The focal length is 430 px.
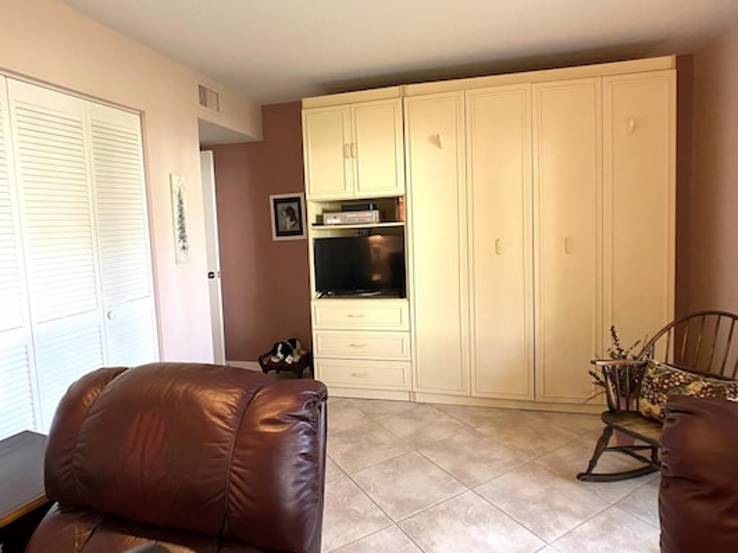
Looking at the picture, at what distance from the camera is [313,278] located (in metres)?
3.53

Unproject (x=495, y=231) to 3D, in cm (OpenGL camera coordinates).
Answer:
(91, 33, -308)

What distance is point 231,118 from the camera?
11.6 feet

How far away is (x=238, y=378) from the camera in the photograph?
3.57 feet

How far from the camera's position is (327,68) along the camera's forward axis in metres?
3.07

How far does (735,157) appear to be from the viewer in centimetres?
263

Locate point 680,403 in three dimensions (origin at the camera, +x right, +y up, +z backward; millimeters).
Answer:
(735, -299, -1029)

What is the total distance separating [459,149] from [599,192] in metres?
0.99

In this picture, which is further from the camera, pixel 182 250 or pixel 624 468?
pixel 182 250

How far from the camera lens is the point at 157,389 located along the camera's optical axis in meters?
1.07

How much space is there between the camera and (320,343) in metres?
3.58

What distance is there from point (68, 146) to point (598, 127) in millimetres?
3159

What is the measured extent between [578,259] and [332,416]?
6.84 feet

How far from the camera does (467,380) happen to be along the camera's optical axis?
129 inches

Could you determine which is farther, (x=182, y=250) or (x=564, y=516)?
(x=182, y=250)

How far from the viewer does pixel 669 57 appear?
268cm

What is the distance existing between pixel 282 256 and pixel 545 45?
2.77 m

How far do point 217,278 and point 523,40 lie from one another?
333cm

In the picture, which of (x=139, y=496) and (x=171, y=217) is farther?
(x=171, y=217)

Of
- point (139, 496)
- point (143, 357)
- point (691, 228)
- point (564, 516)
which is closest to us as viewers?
point (139, 496)

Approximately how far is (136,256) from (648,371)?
291cm

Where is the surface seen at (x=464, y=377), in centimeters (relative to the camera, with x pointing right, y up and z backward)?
(72, -75, -327)

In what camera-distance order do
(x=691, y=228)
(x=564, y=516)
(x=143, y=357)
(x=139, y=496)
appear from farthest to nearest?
(x=691, y=228) > (x=143, y=357) > (x=564, y=516) > (x=139, y=496)
